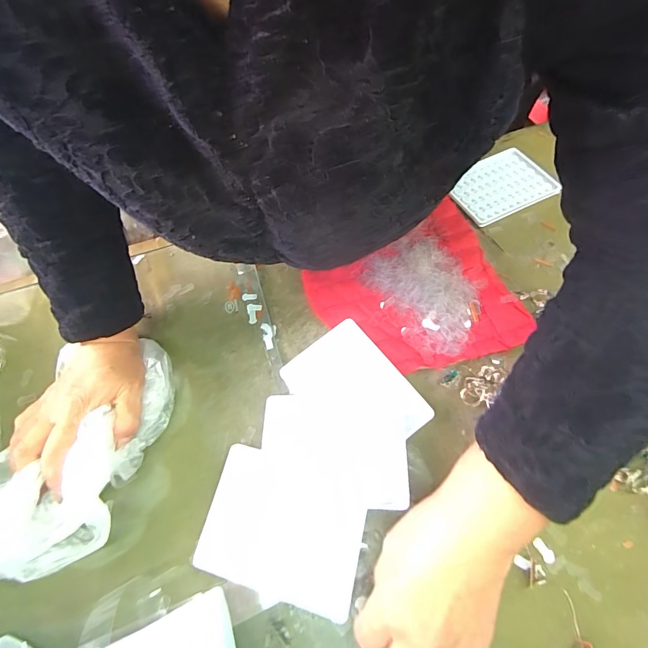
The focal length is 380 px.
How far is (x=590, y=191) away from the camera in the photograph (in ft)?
0.602

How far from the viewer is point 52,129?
0.540 feet

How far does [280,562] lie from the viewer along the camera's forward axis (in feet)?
1.021

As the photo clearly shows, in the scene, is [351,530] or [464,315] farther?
[464,315]

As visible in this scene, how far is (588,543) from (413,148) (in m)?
0.343

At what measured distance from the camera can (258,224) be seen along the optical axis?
0.664 ft

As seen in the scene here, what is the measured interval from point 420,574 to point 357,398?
157 millimetres

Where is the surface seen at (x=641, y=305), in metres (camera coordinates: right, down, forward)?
(0.166, -0.010, 0.193)

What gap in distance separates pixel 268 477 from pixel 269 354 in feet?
0.400

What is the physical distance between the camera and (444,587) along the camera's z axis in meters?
0.235

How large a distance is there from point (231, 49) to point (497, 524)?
0.278m

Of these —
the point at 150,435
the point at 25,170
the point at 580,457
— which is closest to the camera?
the point at 580,457

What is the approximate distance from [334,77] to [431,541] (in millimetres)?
259

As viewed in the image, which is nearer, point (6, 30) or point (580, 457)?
point (6, 30)

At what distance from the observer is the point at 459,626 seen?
0.783 ft

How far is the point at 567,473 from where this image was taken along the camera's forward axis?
0.211 m

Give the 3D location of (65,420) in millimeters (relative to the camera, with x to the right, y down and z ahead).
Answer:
(-221, 80, 337)

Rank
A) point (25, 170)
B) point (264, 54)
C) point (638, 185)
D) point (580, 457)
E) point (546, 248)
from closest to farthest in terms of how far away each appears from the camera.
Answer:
point (264, 54) → point (638, 185) → point (580, 457) → point (25, 170) → point (546, 248)

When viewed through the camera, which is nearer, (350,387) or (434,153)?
(434,153)

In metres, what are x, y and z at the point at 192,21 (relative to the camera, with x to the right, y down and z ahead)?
(-0.050, -0.115, 0.135)

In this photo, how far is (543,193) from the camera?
46.9 centimetres

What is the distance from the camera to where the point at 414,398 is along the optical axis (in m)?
0.364
